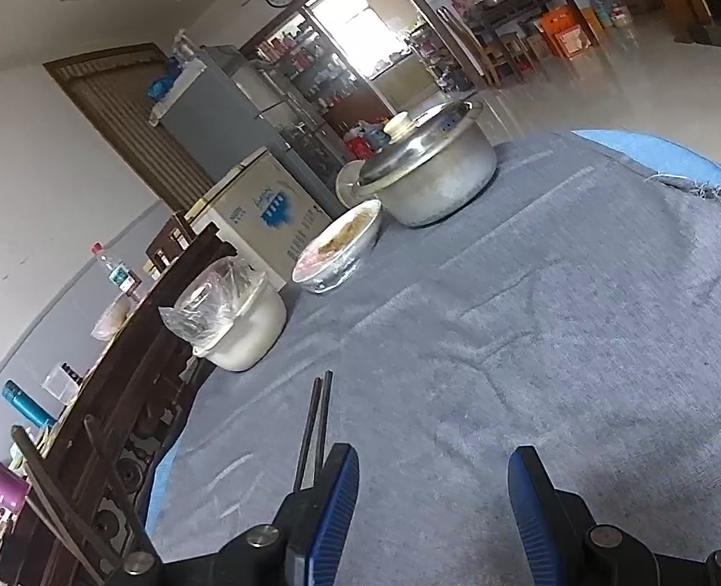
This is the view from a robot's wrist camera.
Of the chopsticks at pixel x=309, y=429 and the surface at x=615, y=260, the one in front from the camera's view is the surface at x=615, y=260.
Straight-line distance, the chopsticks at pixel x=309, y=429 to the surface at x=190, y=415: 42.3 cm.
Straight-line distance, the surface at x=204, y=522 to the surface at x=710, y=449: 51.1 cm.
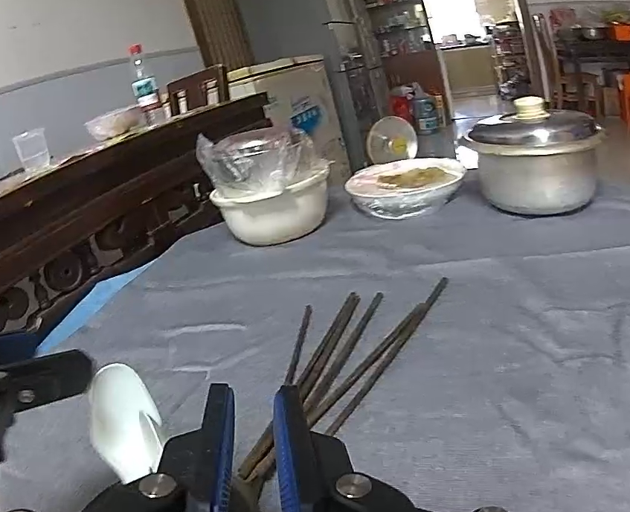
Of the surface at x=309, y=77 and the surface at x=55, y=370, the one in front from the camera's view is the surface at x=55, y=370.
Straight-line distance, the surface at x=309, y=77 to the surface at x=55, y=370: 251.9 cm.
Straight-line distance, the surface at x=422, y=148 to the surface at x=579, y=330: 344.8 cm.
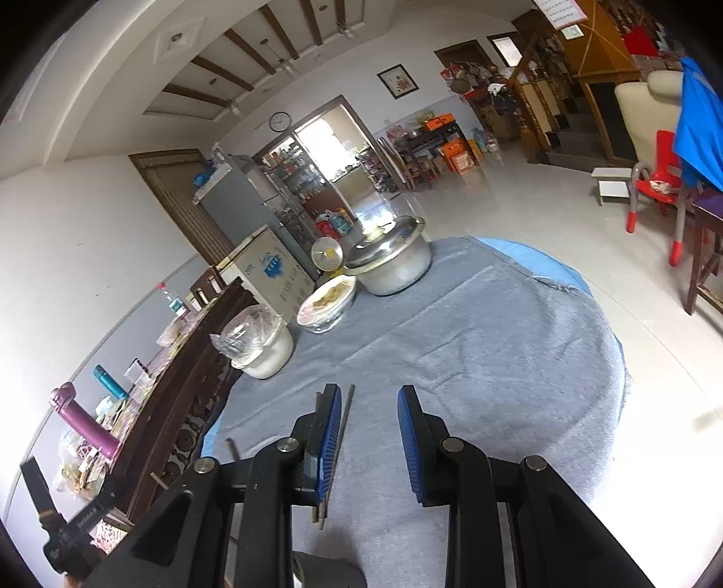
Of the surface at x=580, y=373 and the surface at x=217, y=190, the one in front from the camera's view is the surface at x=580, y=373.
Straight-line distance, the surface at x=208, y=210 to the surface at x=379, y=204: 283.5 cm.
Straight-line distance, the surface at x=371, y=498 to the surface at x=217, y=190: 328.1 cm.
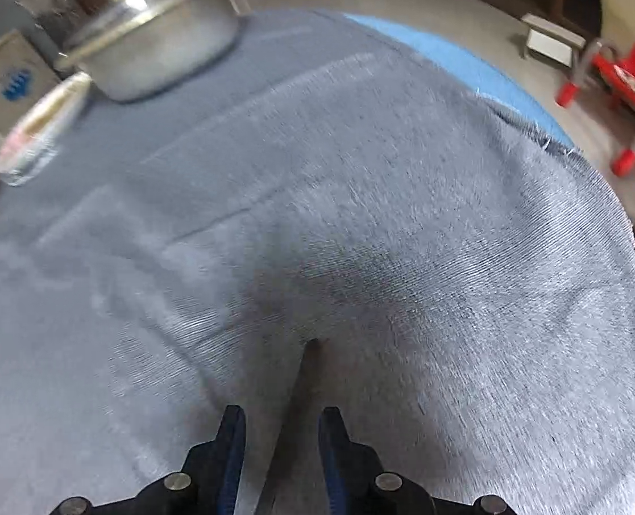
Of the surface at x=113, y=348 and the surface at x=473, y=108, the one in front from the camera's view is the surface at x=113, y=348.
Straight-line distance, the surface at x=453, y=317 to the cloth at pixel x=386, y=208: 6.5 cm.
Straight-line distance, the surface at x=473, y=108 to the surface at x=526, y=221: 9.4 cm.
